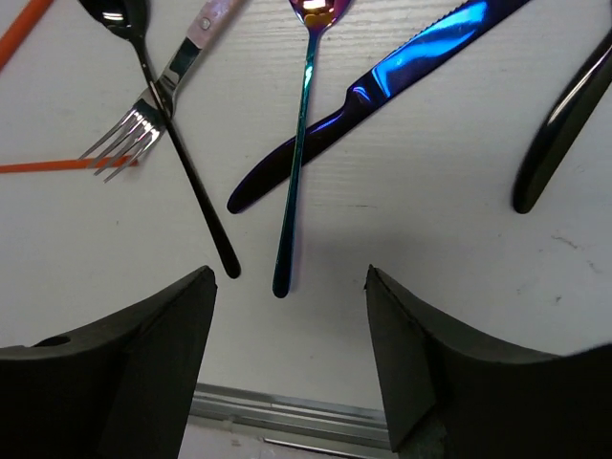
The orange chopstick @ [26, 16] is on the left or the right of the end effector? left
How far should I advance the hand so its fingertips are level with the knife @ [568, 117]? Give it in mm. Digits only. 81
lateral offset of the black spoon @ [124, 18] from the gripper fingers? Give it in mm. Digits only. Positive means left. 94
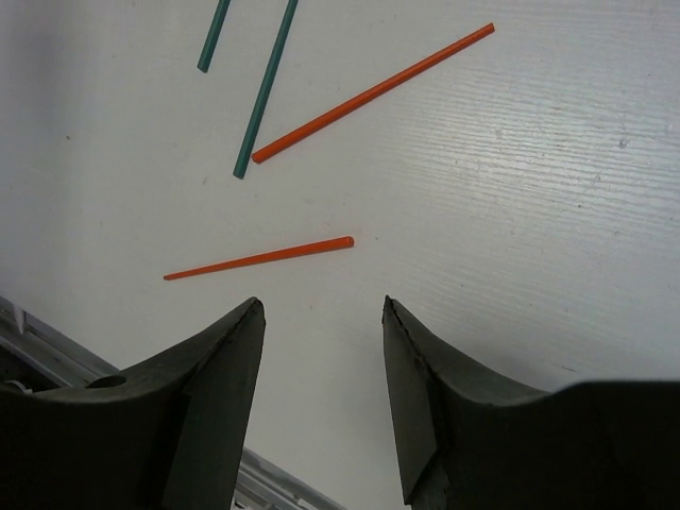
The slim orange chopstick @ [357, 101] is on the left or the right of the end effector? right
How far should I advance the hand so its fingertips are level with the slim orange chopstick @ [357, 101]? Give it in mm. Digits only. 183
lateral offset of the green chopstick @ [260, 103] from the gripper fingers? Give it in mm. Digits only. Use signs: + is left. 56
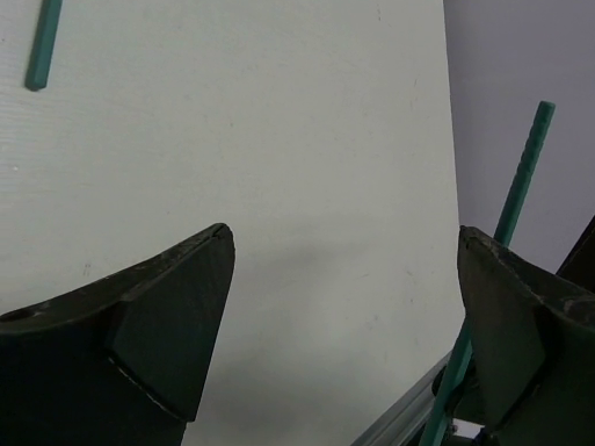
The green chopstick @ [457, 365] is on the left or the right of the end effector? right
